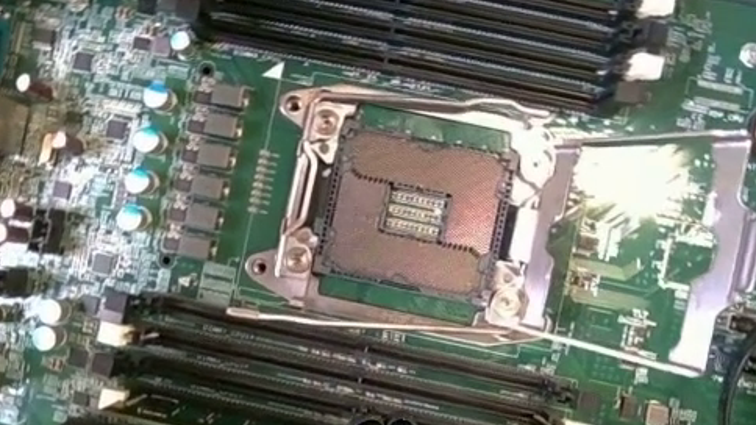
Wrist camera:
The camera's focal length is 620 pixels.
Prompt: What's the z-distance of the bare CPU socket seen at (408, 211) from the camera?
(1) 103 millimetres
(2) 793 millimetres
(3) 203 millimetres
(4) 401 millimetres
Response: 3

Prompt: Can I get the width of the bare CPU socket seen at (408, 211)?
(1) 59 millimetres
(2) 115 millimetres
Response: 1

